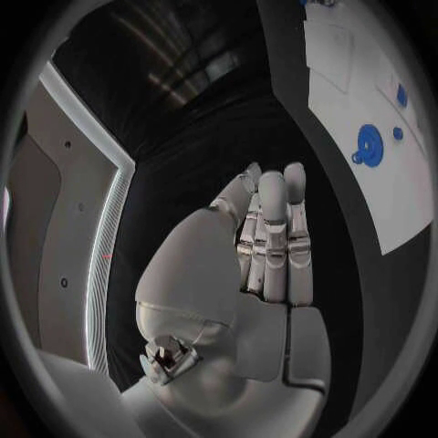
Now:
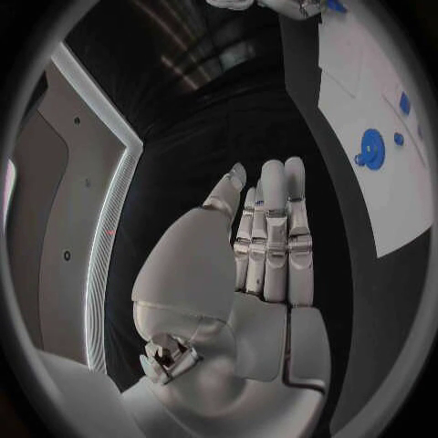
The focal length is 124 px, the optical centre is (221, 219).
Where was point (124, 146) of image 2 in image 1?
[116, 167]
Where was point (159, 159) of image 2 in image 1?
[151, 177]
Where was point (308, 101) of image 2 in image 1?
[298, 103]
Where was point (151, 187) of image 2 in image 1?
[145, 207]
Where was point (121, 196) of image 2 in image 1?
[116, 218]
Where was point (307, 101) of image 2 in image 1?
[297, 103]
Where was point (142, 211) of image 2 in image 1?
[138, 232]
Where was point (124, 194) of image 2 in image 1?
[119, 216]
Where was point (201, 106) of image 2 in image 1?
[190, 120]
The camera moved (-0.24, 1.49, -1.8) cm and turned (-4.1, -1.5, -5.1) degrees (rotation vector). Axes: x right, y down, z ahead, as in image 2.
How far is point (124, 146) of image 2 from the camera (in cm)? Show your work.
Same point in image 1: (116, 167)
Lens distortion: too large to triangulate
Estimated depth ≈ 117.0 cm
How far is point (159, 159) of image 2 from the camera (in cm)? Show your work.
Same point in image 1: (151, 177)
Lens distortion: too large to triangulate
Estimated depth ≈ 110.5 cm
